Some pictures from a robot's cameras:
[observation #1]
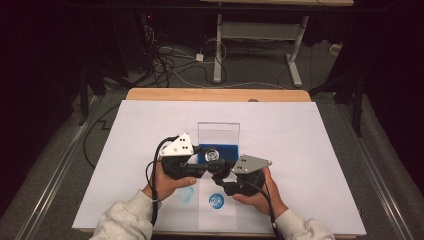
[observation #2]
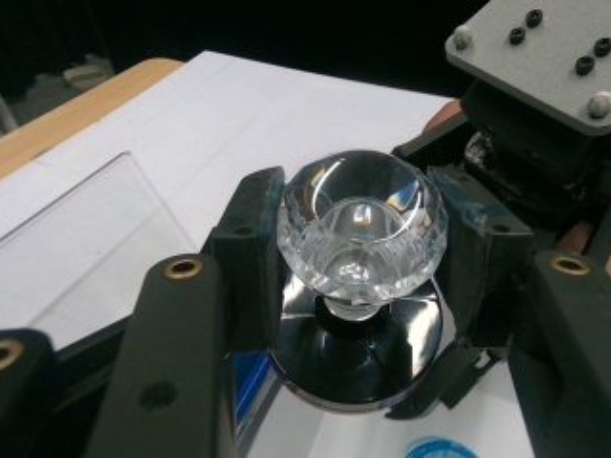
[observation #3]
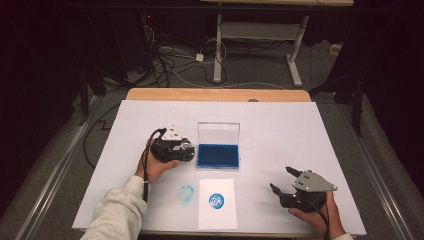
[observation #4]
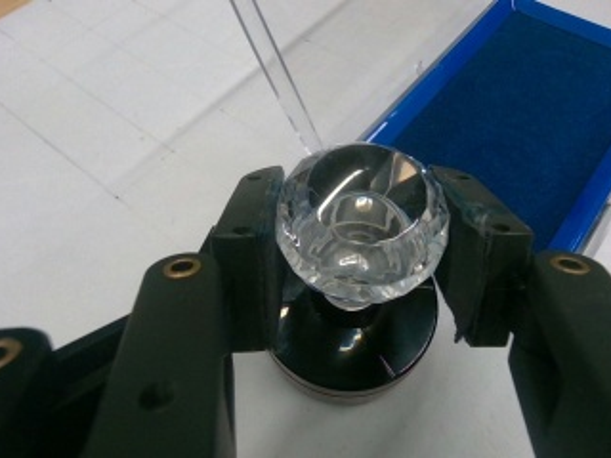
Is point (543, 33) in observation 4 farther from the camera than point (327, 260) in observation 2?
Yes.
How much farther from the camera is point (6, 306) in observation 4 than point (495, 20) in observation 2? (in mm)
43 mm.
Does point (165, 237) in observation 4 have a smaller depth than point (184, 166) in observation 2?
Yes.
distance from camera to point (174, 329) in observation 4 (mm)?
64 mm.
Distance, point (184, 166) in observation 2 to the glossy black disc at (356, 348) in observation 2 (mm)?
322 mm.
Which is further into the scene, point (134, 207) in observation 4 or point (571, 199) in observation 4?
Point (134, 207) in observation 4.
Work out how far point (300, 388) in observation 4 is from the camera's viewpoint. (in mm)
130 mm.
